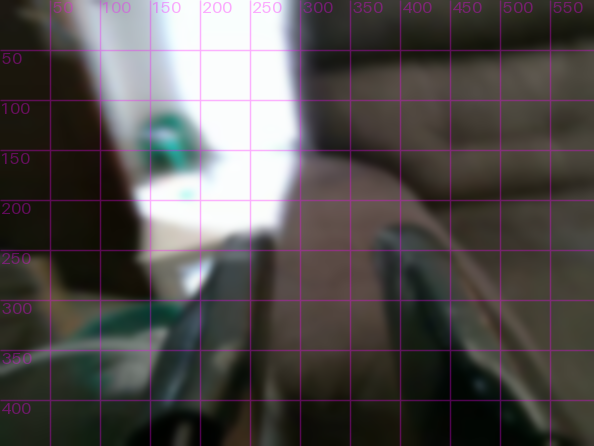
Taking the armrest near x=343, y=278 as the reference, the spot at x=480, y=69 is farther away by 44.4cm.
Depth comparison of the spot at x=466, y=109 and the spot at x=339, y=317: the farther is the spot at x=466, y=109.
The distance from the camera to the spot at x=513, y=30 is 77.7cm.
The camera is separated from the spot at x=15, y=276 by 50.3cm.
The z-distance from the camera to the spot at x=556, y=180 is 80.1cm.
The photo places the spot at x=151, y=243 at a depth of 102.7cm.
